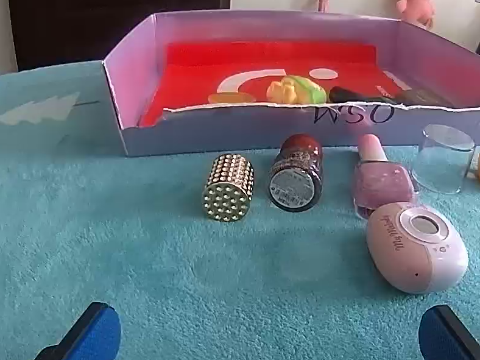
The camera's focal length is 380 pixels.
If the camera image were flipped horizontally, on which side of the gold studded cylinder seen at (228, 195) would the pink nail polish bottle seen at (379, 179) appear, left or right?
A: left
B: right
A
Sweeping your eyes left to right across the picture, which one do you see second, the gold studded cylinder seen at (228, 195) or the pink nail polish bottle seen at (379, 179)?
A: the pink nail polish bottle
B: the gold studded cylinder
A
